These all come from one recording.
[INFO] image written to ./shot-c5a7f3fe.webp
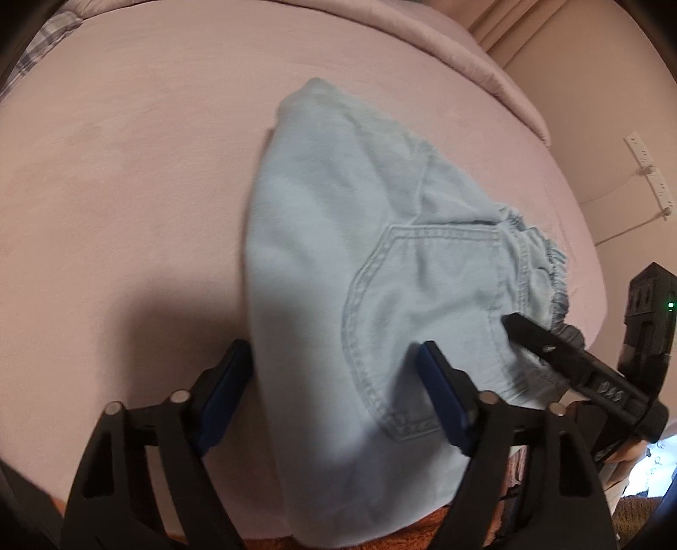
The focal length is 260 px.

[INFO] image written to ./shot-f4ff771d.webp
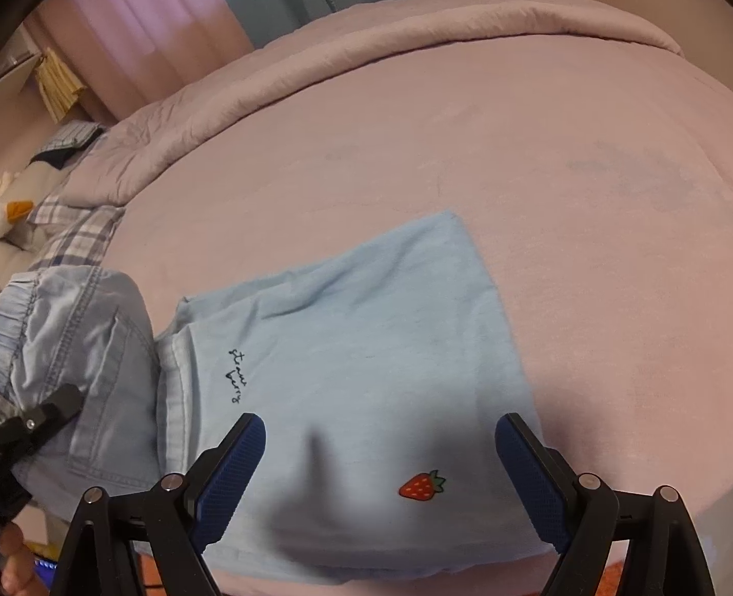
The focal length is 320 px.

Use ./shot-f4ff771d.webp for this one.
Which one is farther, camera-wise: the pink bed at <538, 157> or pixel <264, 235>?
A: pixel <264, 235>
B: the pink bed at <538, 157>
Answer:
A
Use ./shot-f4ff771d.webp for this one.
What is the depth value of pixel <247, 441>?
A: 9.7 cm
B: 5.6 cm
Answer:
A
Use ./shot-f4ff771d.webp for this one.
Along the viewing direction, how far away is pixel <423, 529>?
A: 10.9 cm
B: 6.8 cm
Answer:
A
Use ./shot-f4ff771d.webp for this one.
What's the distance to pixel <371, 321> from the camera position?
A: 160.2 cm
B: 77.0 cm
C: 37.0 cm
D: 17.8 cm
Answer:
D
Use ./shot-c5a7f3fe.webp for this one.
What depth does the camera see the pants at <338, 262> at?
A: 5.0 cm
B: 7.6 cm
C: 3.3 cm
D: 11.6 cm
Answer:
D
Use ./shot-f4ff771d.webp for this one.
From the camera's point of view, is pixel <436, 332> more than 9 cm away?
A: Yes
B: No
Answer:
A
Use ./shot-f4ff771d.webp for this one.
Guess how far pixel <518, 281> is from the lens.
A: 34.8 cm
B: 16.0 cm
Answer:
B
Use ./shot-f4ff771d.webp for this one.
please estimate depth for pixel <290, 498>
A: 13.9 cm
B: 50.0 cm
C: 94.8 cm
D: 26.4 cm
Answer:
A
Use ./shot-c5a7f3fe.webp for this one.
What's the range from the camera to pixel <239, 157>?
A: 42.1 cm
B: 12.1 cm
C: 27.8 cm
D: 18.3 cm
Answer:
B
